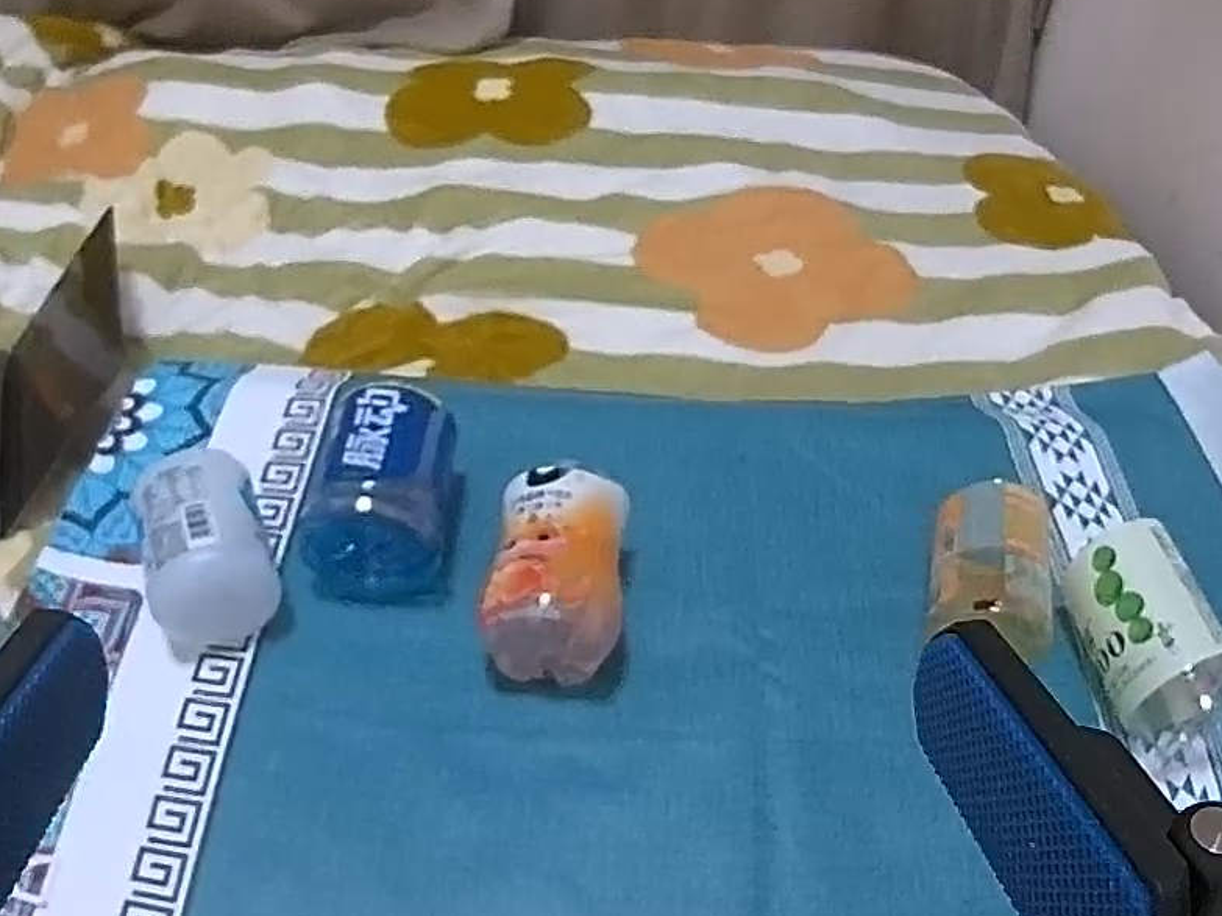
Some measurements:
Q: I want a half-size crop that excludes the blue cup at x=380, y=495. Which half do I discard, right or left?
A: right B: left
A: B
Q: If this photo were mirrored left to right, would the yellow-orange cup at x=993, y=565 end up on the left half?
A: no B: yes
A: B
